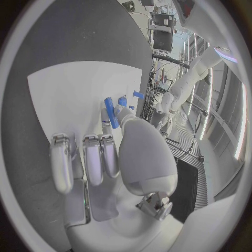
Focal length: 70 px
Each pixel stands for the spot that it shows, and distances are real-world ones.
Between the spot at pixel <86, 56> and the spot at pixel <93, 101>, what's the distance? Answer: about 6.6 centimetres
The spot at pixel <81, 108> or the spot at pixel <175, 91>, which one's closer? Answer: the spot at pixel <81, 108>
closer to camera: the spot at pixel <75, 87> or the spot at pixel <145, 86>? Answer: the spot at pixel <75, 87>
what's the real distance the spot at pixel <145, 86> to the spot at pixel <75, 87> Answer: about 50.5 centimetres
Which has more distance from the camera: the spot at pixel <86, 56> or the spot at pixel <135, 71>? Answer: the spot at pixel <135, 71>
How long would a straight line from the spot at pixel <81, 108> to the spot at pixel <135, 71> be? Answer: about 23.8 centimetres
